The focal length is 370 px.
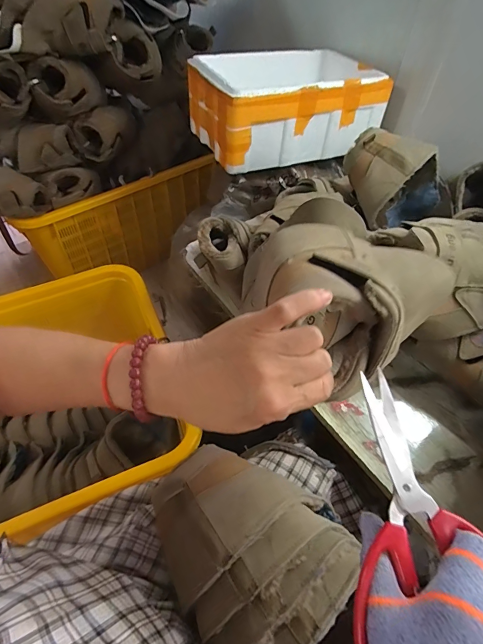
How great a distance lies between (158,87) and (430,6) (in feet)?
2.395

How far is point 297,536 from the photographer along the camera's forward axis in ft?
1.102

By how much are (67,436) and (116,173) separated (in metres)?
0.819

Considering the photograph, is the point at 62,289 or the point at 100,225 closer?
the point at 62,289

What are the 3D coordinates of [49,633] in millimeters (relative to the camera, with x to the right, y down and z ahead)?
(-109, 176, 208)

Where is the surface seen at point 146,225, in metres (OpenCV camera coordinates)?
(-0.352, -0.355, 1.361)

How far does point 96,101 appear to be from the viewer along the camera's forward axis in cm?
98.0

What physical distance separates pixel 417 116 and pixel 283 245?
765 millimetres

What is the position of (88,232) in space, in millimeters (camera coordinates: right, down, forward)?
(-497, -292, 1199)

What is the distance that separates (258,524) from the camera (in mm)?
336

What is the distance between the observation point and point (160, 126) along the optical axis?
112.7cm

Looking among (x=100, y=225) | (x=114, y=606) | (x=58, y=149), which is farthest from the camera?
(x=100, y=225)

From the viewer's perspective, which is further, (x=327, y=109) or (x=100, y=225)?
(x=100, y=225)

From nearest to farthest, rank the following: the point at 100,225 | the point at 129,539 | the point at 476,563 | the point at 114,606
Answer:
1. the point at 476,563
2. the point at 114,606
3. the point at 129,539
4. the point at 100,225

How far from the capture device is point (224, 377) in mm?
248

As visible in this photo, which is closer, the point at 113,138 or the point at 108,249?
the point at 113,138

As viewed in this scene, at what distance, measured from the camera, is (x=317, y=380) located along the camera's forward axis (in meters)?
0.253

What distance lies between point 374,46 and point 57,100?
2.879 ft

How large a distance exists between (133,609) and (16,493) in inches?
25.41

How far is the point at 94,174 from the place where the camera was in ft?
3.792

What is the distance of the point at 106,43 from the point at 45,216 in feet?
1.533

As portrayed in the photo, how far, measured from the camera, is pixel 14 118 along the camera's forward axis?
3.003 feet

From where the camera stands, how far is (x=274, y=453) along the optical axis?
50.1 centimetres
